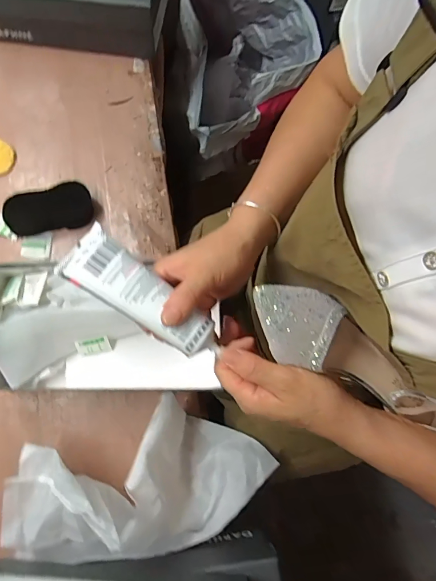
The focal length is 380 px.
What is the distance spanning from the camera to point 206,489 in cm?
46.8

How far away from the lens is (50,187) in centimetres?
54.9

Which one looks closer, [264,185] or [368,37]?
[368,37]

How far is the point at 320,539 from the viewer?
1.225 m

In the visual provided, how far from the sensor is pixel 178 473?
1.537ft

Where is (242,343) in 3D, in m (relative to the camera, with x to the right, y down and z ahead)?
(0.019, 0.047, 0.337)

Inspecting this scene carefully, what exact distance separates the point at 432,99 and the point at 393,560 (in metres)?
1.346

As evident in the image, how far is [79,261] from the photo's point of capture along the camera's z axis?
31.7 centimetres

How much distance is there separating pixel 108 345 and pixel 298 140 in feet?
1.118

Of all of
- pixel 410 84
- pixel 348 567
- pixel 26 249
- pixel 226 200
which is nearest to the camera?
pixel 410 84

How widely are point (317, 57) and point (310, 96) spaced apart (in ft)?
1.407

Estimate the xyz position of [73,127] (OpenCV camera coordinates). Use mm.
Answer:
(-235, -264, 589)

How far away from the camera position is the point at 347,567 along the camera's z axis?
1177 mm

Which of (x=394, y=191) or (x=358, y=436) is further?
(x=358, y=436)

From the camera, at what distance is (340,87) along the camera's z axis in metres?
0.384

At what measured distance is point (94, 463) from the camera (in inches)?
18.22

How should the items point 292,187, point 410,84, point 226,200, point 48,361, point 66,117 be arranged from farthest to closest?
point 226,200
point 66,117
point 48,361
point 292,187
point 410,84

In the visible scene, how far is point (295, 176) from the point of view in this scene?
366mm

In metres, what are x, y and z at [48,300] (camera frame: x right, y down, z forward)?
(-0.217, 0.013, 0.460)

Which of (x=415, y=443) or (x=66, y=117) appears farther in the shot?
(x=66, y=117)

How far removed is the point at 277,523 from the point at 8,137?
131.3cm

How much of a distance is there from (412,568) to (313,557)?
0.877ft

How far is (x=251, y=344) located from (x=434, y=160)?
0.605 ft
